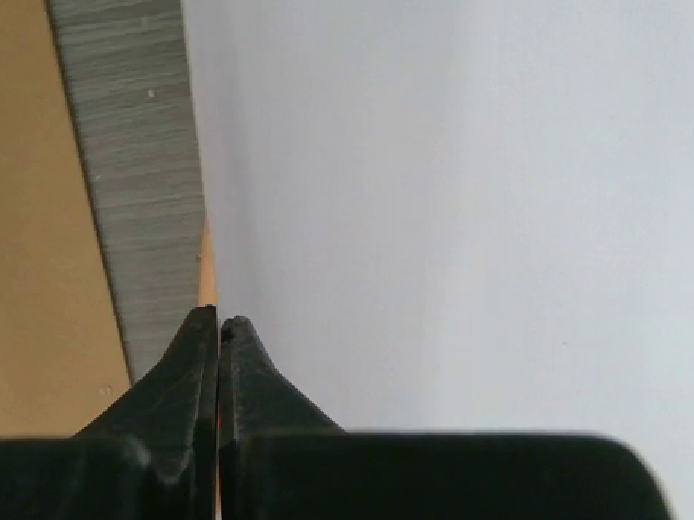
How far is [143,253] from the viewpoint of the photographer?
0.904 feet

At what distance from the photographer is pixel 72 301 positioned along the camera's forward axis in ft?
0.929

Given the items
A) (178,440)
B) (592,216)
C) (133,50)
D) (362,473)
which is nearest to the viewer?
(362,473)

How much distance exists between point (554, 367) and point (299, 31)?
0.171 metres

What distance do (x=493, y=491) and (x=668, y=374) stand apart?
0.290 metres

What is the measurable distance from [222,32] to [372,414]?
0.549ft

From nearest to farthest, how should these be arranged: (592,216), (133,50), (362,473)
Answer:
(362,473), (133,50), (592,216)

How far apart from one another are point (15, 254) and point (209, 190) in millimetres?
100

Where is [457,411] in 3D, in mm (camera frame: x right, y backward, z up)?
(45, -290, -64)

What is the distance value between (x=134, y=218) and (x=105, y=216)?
0.013 m

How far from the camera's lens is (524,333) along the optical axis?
0.284 metres

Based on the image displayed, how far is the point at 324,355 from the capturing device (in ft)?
0.903

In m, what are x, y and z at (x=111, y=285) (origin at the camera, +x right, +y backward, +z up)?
(-0.105, -0.283, -0.011)

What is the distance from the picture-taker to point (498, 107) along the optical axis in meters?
0.253

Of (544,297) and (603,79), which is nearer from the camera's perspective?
(603,79)

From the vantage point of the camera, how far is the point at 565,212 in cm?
26.9

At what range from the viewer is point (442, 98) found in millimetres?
250

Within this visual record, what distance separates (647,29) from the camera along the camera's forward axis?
24.4 centimetres

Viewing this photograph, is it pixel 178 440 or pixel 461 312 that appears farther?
pixel 461 312

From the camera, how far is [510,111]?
254 millimetres

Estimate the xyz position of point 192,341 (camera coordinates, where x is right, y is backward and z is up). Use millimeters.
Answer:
(-29, -119, -15)

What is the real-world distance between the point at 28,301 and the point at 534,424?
0.229 metres

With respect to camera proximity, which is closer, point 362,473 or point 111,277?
point 362,473
